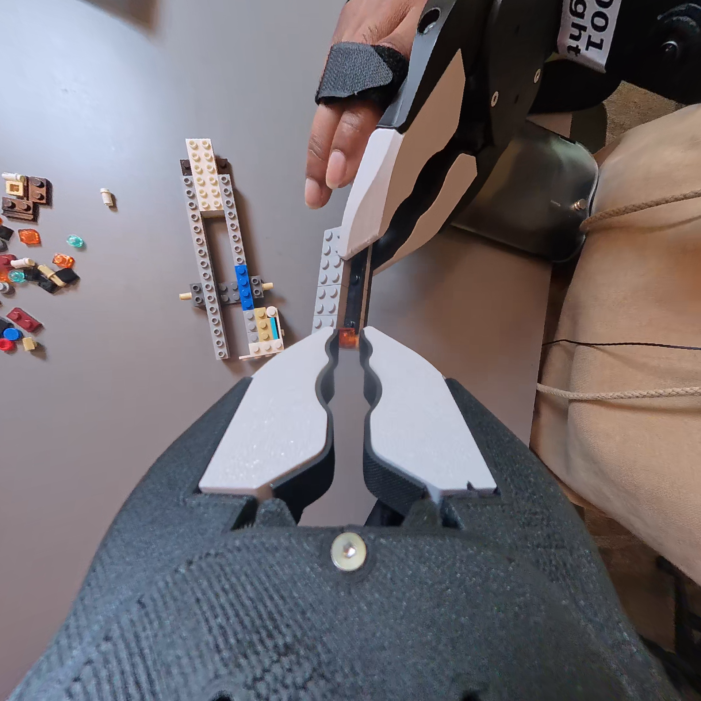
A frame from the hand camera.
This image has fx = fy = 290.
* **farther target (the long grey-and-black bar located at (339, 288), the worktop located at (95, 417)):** the worktop
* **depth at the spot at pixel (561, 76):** 25.5 centimetres
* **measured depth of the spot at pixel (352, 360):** 24.7 centimetres
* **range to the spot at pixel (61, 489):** 20.4 centimetres
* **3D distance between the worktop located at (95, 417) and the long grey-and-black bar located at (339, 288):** 20.0 centimetres
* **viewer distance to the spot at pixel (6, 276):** 19.1 centimetres
